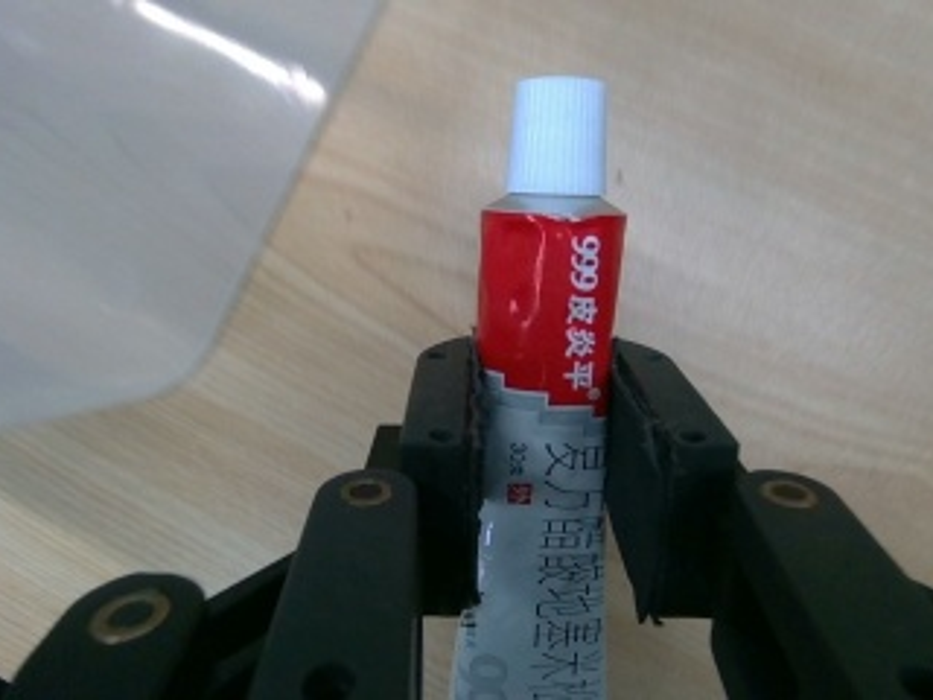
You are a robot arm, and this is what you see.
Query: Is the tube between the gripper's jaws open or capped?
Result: Capped
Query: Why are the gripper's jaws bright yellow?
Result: The gripper's jaws are not yellow; they are black.
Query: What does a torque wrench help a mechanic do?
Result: It helps tighten a bolt or nut to a specific torque.
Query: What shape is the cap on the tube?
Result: Roughly cylindrical, with ridged sides
